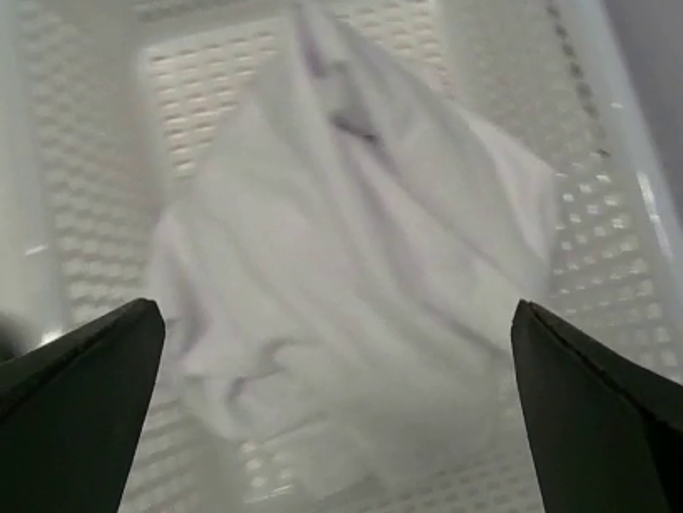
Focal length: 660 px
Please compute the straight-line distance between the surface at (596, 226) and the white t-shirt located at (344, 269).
Roughly 126 millimetres.

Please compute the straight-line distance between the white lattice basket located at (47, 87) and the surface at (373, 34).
Roughly 186 millimetres.

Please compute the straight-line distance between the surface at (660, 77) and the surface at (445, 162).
Roughly 164 millimetres.

